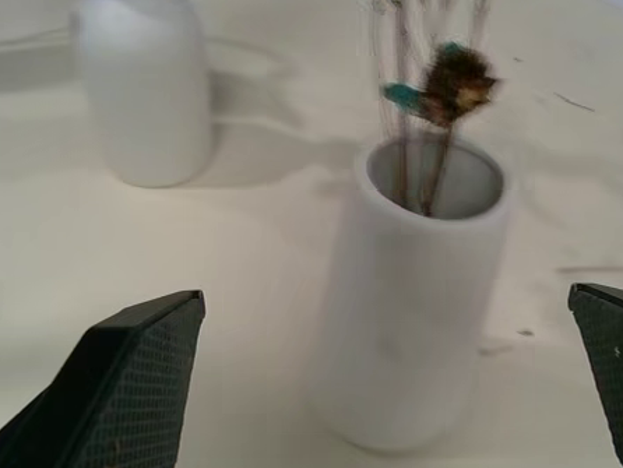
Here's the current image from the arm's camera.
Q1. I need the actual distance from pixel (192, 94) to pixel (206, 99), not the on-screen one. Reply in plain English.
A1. The straight-line distance between pixel (192, 94) and pixel (206, 99) is 2 cm.

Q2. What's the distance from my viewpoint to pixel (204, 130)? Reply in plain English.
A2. Pixel (204, 130) appears at a camera distance of 38 cm.

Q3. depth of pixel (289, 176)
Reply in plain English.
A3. Pixel (289, 176) lies at roughly 40 cm from the camera.

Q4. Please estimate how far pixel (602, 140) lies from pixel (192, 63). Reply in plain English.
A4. The actual distance between pixel (602, 140) and pixel (192, 63) is close to 34 cm.

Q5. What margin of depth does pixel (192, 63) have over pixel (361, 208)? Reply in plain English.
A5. The offset in depth of pixel (192, 63) relative to pixel (361, 208) is 15 cm.

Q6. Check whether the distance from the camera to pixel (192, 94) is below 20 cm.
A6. No

